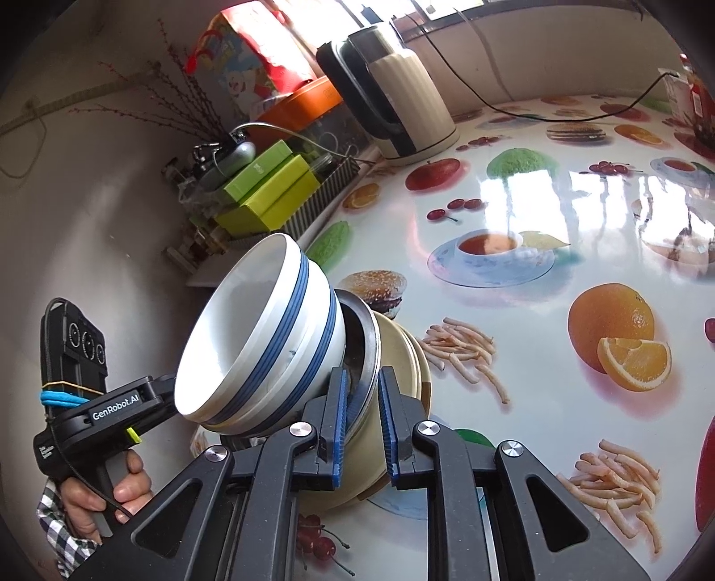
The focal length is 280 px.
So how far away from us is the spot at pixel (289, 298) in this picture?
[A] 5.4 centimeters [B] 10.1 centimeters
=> [B]
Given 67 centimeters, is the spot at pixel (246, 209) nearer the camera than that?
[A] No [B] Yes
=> [B]
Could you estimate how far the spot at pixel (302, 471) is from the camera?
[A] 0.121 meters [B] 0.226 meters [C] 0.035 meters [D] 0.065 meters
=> [D]
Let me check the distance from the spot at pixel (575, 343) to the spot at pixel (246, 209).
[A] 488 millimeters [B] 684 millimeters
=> [A]
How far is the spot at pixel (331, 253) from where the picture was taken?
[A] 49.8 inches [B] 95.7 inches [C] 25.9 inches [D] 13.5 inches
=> [D]
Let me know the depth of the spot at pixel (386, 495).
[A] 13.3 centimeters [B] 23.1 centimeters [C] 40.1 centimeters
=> [A]
